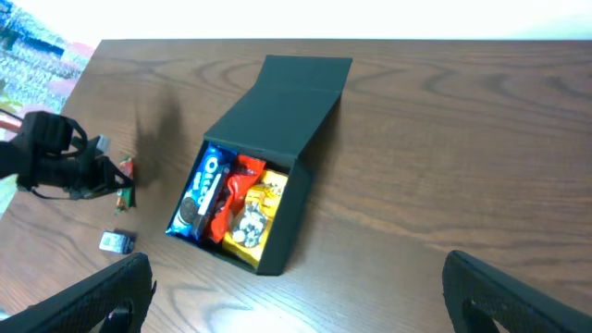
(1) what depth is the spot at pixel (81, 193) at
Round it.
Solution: Roughly 58 cm.
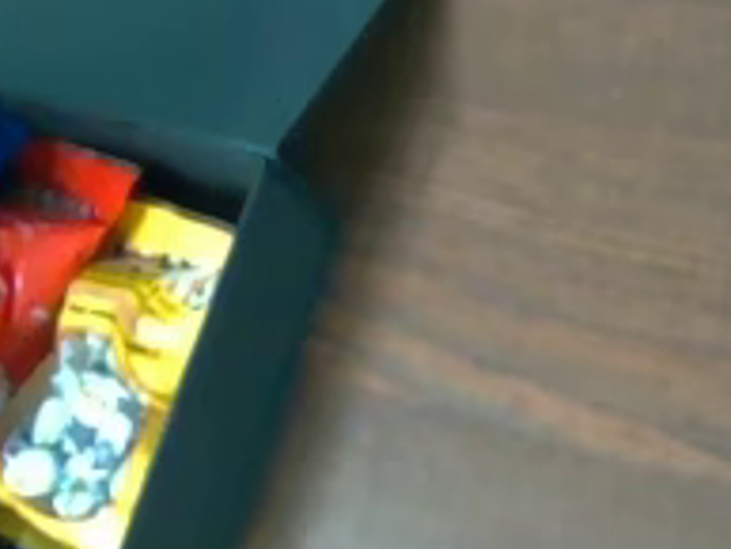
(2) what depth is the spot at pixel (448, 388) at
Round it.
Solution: Roughly 50 cm.
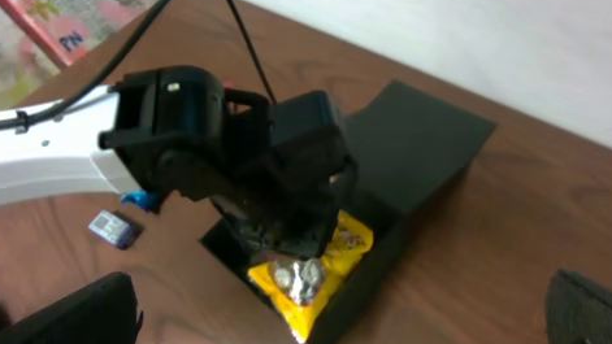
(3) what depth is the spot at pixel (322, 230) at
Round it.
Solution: Roughly 38 cm.
